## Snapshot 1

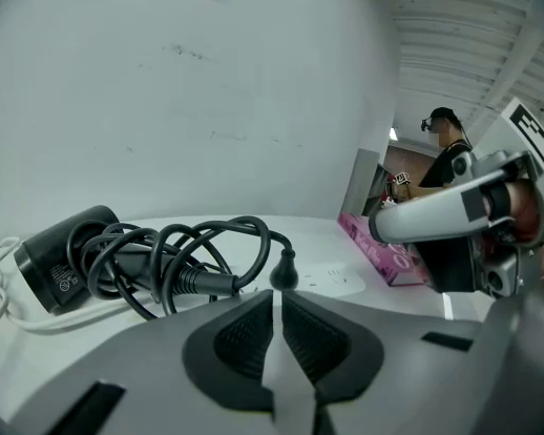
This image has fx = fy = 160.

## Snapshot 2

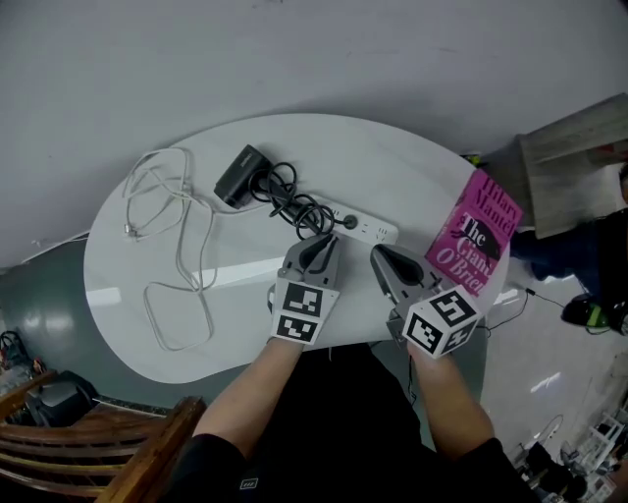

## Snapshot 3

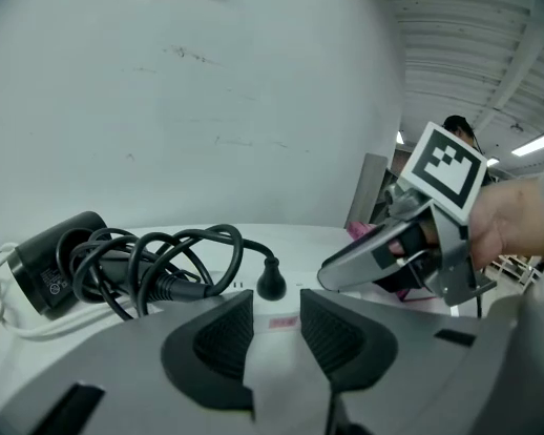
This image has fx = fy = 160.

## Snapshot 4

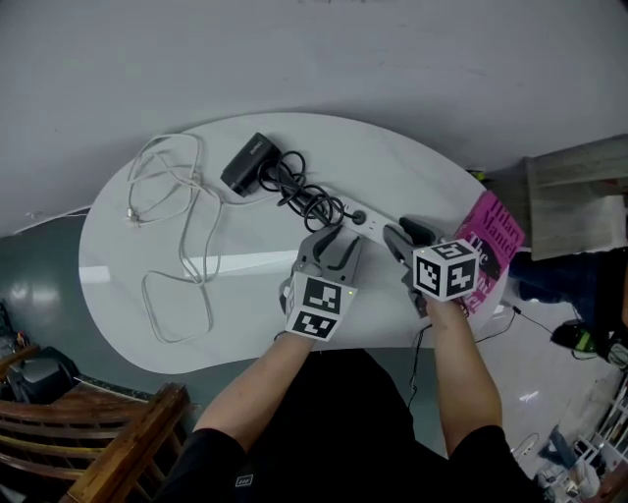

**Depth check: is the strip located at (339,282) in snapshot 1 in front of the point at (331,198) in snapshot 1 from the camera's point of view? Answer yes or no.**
yes

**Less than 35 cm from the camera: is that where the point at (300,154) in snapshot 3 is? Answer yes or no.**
no

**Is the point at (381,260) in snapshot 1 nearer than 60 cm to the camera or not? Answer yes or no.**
yes

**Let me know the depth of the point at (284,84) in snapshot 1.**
34.3 cm

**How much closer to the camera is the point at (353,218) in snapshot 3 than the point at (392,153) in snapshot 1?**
316.8 cm

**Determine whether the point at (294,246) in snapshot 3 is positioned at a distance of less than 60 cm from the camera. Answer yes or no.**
yes

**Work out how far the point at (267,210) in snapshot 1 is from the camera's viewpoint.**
49.7 cm

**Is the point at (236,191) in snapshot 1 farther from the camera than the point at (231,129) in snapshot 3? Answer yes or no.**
yes

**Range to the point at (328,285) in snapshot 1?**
19.6 cm

